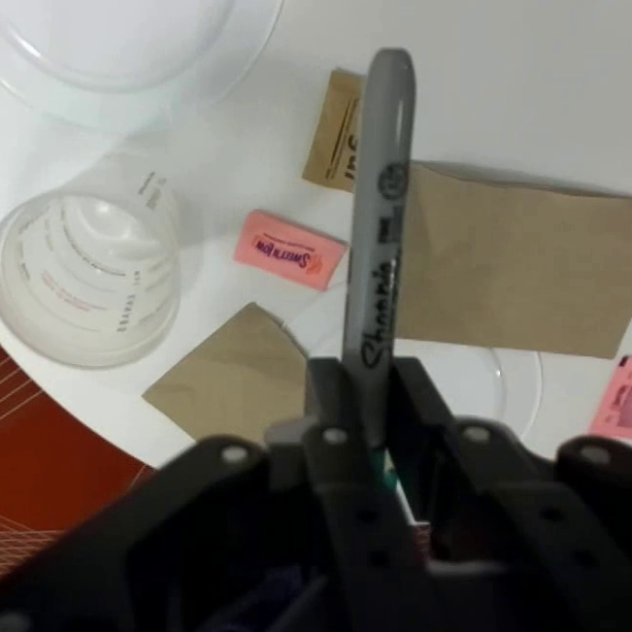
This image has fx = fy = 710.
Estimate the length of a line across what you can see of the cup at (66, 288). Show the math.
True size ~ 9.9 cm
Edges: (6, 324), (175, 226)
Apparent size = sqrt((175 - 6)**2 + (324 - 226)**2) = 195 px
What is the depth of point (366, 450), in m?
0.125
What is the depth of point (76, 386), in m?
0.495
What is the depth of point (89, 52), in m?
0.389
